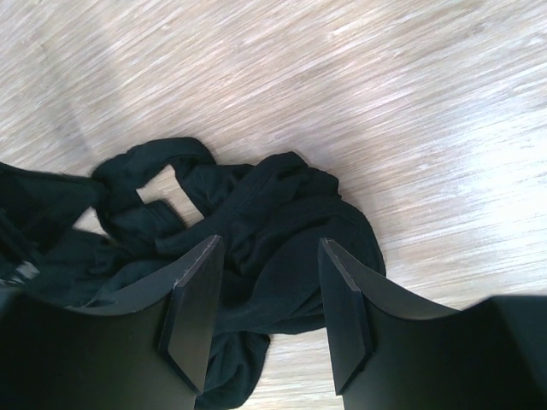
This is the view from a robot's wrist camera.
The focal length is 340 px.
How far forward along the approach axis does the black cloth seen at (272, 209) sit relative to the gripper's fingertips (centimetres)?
approx. 5.2 centimetres
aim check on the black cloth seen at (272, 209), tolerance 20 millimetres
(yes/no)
no
